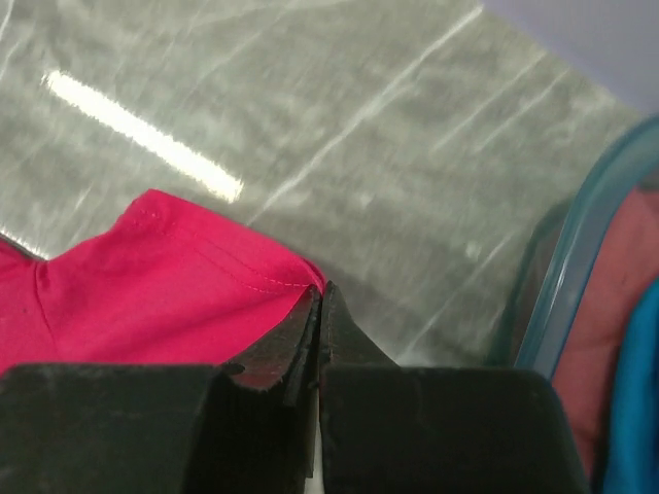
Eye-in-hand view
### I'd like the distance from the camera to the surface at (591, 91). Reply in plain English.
In camera coordinates, the surface at (591, 91) has a depth of 24 cm.

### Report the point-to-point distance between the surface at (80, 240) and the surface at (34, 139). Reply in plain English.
Measured point to point, the surface at (80, 240) and the surface at (34, 139) are 6 cm apart.

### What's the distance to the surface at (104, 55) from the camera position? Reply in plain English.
The camera's distance to the surface at (104, 55) comes out to 22 cm.

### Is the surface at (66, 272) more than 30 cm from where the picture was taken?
no

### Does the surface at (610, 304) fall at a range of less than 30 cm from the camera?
yes

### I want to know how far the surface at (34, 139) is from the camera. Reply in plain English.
The surface at (34, 139) is at a depth of 22 cm.

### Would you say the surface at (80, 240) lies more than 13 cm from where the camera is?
yes

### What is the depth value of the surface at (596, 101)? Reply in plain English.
By my estimate, the surface at (596, 101) is 24 cm from the camera.

